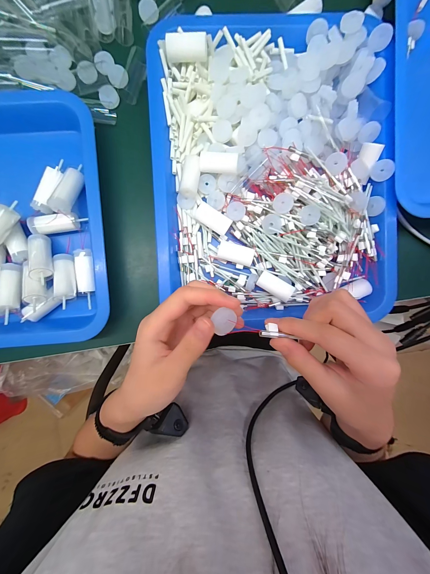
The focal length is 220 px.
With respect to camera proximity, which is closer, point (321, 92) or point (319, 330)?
point (319, 330)

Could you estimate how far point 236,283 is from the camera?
0.254 meters

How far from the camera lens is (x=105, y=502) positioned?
0.205 m

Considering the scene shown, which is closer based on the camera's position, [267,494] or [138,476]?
[267,494]

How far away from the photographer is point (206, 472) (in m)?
0.220

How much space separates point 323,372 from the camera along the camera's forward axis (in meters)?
0.169

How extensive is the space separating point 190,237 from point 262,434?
247 mm

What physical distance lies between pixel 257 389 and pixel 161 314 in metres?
0.270

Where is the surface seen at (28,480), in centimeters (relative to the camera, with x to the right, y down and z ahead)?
(-23.0, 23.8, 27.5)

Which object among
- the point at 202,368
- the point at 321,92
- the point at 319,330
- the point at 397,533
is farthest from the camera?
the point at 202,368

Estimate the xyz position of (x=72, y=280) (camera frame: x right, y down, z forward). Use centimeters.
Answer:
(-15.6, -0.7, 24.4)

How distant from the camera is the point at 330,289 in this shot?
9.86 inches

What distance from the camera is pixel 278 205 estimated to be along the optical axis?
23.9cm

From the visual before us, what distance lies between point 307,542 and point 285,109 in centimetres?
39.2

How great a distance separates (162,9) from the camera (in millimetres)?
254

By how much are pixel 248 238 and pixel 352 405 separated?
0.604ft

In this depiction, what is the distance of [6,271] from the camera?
0.242m

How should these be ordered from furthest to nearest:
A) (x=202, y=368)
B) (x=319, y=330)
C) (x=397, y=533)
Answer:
(x=202, y=368), (x=397, y=533), (x=319, y=330)

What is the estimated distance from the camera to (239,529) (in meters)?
0.180

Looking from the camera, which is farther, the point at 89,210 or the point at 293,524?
the point at 89,210

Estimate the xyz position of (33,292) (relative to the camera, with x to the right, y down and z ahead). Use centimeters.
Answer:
(-18.6, 0.5, 22.8)

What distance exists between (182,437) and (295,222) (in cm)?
27.4

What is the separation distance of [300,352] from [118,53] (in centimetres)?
37.2
